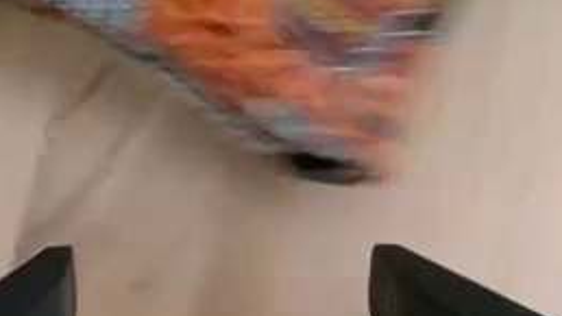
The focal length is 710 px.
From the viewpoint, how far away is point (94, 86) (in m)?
0.168

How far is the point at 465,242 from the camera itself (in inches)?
7.32

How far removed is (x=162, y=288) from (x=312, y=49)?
0.214 feet

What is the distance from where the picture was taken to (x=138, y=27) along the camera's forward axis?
14.5cm

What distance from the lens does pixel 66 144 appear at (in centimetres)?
16.4

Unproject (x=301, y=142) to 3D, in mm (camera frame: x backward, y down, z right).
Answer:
(-154, -3, 4)

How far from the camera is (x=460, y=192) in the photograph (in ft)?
0.616

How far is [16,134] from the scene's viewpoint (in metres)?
0.162

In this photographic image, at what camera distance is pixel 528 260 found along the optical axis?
0.190m

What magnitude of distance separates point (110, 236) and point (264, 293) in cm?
3.9

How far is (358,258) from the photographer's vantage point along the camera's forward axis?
0.179m

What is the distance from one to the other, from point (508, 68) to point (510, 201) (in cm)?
3.5

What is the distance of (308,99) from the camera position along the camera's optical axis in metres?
0.151

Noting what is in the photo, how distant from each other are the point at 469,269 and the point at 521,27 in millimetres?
66

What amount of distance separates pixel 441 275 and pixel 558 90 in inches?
4.59

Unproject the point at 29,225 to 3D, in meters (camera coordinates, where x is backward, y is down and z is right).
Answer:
(-0.159, 0.016, -0.059)

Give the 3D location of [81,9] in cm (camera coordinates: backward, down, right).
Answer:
(-14.4, -3.1, -4.2)

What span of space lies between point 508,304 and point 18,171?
0.115 m
